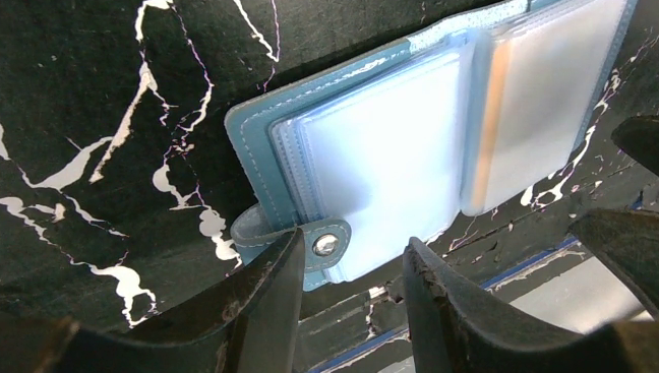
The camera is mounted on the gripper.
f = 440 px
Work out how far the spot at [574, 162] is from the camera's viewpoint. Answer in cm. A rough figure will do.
approximately 24 cm
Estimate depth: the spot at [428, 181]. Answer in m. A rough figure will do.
approximately 0.17 m
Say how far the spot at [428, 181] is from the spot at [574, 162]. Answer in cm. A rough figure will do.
approximately 12 cm
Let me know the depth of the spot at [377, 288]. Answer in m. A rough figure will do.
approximately 0.24 m
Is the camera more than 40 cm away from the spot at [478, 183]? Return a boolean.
false
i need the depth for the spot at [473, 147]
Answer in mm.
approximately 168 mm
